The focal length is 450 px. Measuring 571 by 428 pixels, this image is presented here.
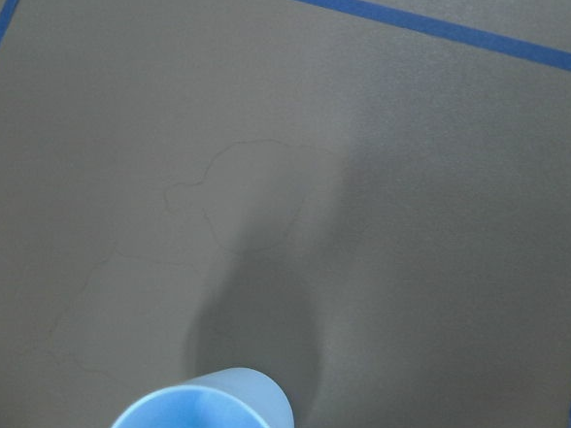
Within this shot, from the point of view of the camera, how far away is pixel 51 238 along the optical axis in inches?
10.84

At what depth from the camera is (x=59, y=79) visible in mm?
289

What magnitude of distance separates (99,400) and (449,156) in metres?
0.243

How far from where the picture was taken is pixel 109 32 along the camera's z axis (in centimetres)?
28.9

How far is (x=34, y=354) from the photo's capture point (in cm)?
26.7

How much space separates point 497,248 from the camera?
0.788 ft

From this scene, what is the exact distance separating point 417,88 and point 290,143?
7.9cm

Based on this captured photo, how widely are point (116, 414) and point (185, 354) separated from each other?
54mm

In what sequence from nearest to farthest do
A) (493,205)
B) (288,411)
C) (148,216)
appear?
(288,411) < (493,205) < (148,216)

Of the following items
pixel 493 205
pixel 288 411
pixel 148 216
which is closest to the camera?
pixel 288 411

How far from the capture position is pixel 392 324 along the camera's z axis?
0.793 feet

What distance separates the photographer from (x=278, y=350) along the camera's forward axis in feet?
0.813

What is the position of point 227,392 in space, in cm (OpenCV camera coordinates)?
(-2.3, 7.1, 17.7)

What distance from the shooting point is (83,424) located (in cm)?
25.7

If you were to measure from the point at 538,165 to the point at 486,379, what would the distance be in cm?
11.8

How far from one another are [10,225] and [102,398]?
12.2cm

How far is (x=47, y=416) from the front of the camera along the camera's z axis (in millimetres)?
261

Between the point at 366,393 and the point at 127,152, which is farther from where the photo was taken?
the point at 127,152

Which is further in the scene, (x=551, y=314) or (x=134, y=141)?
(x=134, y=141)

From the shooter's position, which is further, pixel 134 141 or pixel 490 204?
pixel 134 141

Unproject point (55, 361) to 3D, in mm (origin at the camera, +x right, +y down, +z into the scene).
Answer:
(-136, 87, 264)

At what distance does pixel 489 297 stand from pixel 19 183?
0.287m

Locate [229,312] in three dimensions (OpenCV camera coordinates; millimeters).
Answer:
(-32, 56, 254)
